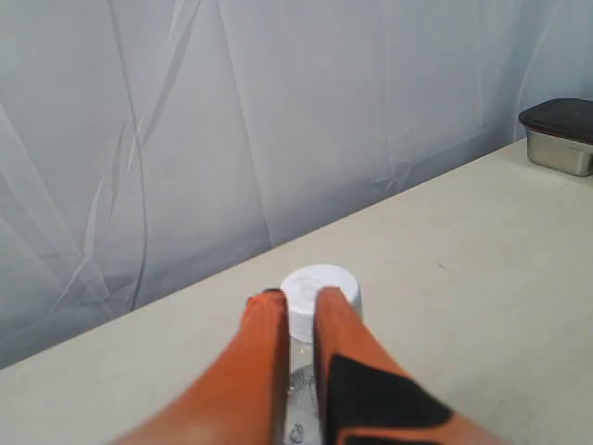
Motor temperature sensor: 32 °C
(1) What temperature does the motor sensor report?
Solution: The motor temperature sensor reports 32 °C.
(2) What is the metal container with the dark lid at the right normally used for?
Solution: Storing or carrying food
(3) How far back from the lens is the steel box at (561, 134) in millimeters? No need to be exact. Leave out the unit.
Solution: 712
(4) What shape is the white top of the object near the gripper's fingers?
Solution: It is round, like a short cylinder.
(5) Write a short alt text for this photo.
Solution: Gripper reaching toward a white-topped object on a table
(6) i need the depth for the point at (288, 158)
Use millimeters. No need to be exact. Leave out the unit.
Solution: 695
